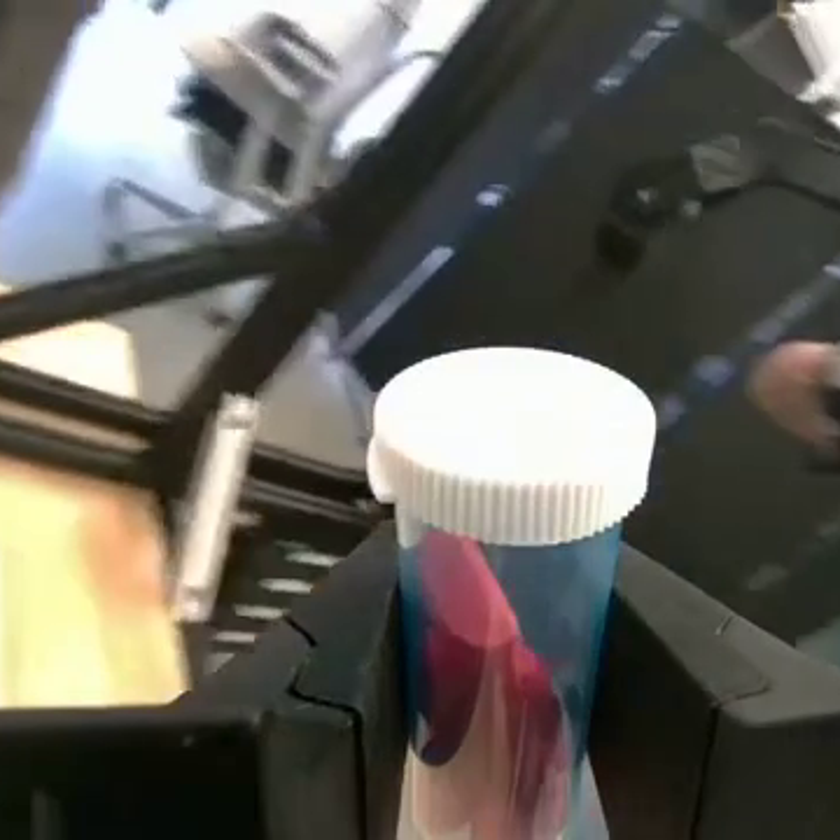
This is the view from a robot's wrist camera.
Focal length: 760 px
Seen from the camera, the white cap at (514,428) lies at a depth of 6.9 centimeters.
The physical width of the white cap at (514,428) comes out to 2.5 centimeters.
